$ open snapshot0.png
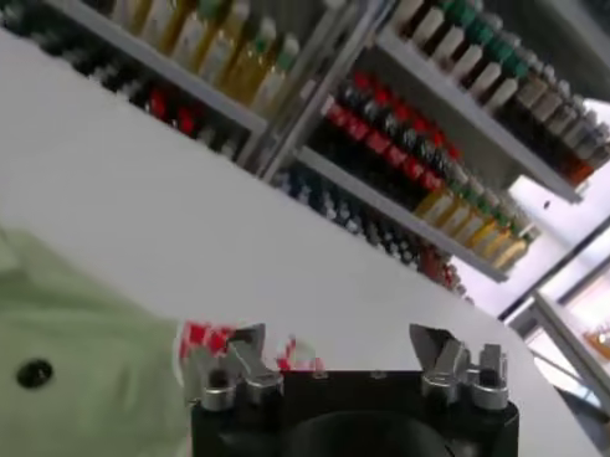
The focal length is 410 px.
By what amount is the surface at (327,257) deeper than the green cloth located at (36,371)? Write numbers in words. Thirty-one centimetres
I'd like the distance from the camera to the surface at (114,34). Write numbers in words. Ninety-four centimetres
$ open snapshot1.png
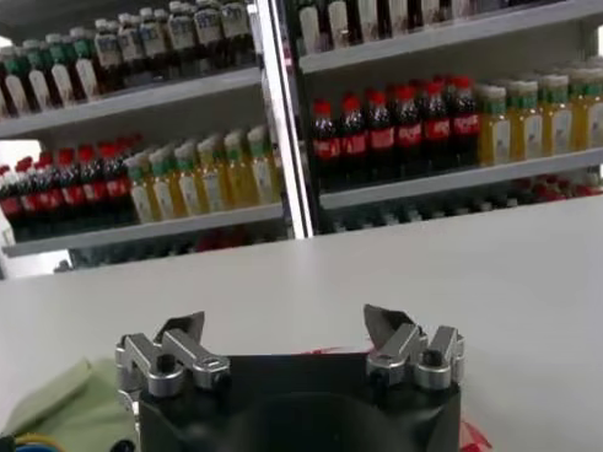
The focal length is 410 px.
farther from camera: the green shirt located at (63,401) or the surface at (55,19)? The surface at (55,19)
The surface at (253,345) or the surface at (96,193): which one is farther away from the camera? The surface at (96,193)
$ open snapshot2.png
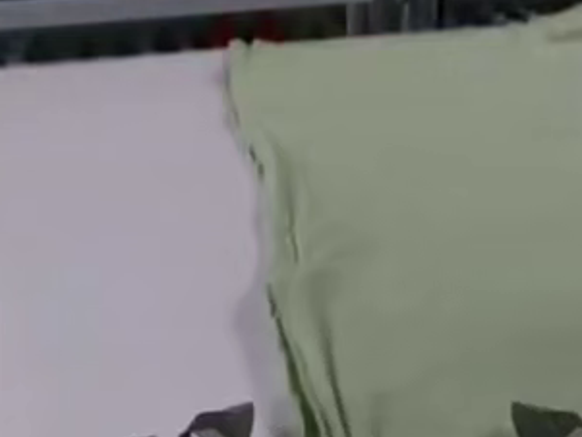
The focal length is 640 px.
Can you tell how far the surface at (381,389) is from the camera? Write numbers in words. Twenty-five centimetres
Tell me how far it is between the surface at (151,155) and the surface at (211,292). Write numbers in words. Fifteen centimetres
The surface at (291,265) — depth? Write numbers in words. Thirty-two centimetres
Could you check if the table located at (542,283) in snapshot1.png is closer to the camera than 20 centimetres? No
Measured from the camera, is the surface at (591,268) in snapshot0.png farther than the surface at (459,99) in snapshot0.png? Yes
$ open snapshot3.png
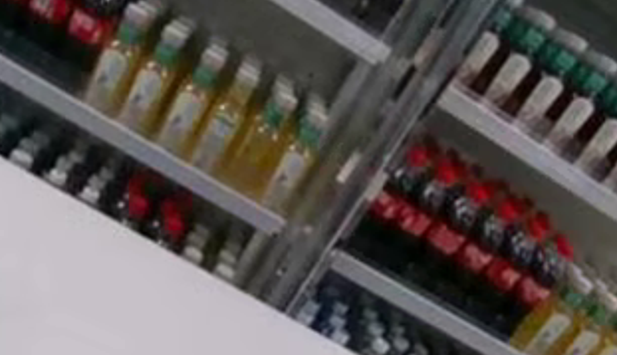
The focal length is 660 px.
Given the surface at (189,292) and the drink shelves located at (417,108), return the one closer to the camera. The surface at (189,292)
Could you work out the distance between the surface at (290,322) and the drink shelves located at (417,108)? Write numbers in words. Fifty-two centimetres
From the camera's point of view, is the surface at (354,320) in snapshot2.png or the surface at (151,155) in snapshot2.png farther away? The surface at (151,155) in snapshot2.png
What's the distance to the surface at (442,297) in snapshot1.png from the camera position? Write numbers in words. Thirty-nine centimetres
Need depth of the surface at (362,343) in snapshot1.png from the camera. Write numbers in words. Thirty-four centimetres
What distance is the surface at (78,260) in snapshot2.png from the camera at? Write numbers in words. Thirty-four centimetres
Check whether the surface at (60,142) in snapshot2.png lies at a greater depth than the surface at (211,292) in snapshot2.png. Yes
